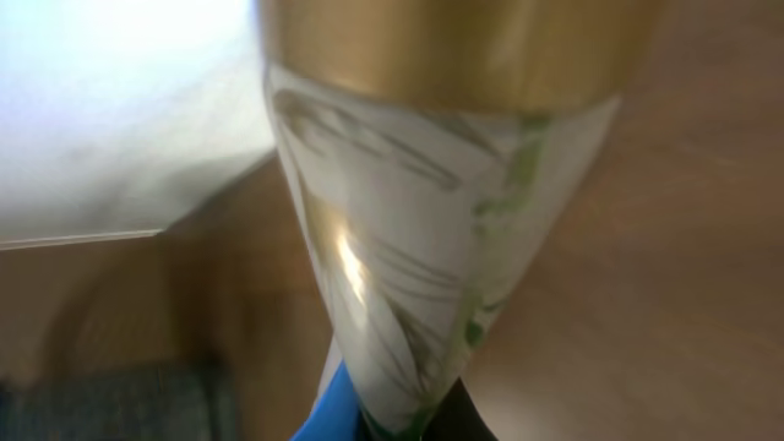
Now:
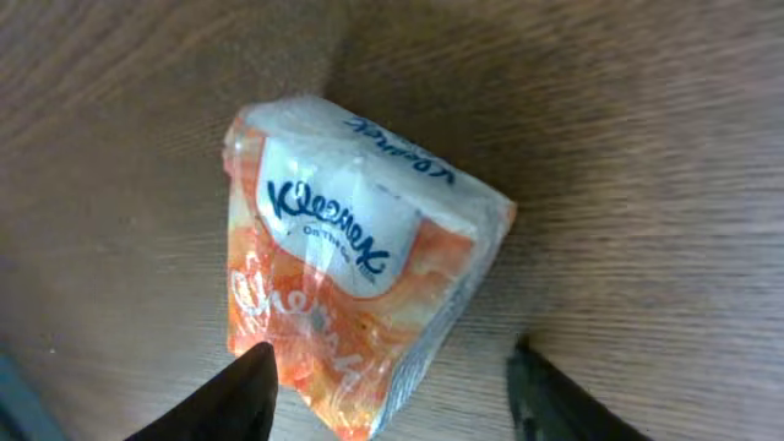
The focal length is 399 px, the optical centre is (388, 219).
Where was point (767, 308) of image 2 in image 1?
out of view
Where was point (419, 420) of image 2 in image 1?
out of view
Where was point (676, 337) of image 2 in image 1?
out of view
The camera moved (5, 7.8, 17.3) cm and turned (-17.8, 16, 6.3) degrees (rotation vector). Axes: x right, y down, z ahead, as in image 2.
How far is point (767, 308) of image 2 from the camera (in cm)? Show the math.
Same point in image 1: out of view, so can't triangulate
Depth ≈ 6.8 cm
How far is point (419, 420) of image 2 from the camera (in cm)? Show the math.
Same point in image 1: out of view, so can't triangulate
Depth ≈ 12.7 cm
